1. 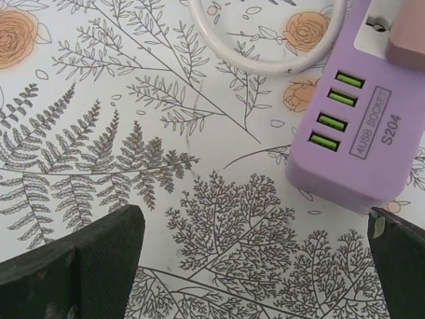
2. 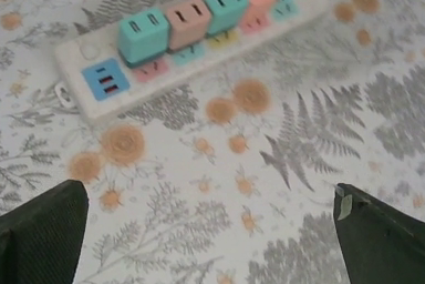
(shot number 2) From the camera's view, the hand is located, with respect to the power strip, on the right.
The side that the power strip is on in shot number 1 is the right.
